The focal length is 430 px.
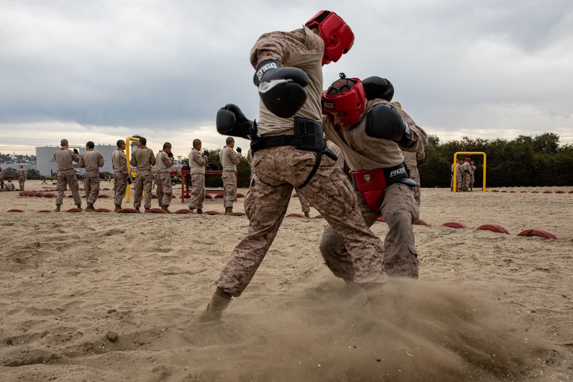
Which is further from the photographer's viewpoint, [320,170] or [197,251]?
[197,251]

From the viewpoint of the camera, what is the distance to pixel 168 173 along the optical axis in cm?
1178

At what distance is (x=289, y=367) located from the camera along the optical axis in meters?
2.29

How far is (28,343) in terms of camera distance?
269 centimetres

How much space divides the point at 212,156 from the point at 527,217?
1654cm

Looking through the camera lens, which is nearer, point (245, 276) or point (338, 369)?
point (338, 369)

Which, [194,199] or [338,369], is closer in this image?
[338,369]

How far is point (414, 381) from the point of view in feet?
7.09

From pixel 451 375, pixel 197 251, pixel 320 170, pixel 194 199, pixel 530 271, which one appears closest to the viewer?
pixel 451 375

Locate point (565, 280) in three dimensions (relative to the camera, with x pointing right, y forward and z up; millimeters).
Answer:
(2564, 3922, -827)

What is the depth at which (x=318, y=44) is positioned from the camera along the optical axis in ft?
8.73

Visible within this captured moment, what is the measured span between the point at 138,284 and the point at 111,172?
6388cm

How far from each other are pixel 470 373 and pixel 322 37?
2.18 metres

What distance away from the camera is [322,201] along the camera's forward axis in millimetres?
2689

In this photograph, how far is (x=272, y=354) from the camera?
244 centimetres

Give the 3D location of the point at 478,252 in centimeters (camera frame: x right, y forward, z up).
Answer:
(235, 522, -76)

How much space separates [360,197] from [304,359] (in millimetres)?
1577

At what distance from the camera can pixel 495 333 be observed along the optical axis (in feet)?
8.82

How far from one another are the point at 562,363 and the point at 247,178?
2001cm

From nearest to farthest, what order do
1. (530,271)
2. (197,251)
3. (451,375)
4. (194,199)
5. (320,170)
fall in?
(451,375) < (320,170) < (530,271) < (197,251) < (194,199)

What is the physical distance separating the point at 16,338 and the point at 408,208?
112 inches

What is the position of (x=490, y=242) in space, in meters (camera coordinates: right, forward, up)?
(2.77, 5.80, -0.70)

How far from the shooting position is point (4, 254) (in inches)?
197
